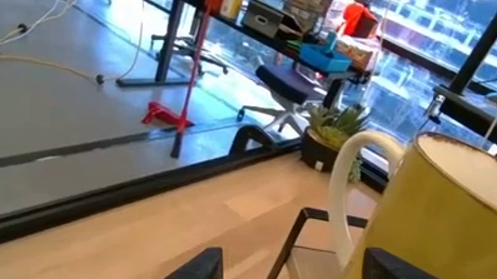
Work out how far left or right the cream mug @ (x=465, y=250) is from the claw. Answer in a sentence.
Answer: The lateral move that lines the hand up with the cream mug @ (x=465, y=250) is 7.2 centimetres right.
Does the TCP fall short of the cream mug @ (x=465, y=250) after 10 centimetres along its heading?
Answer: no
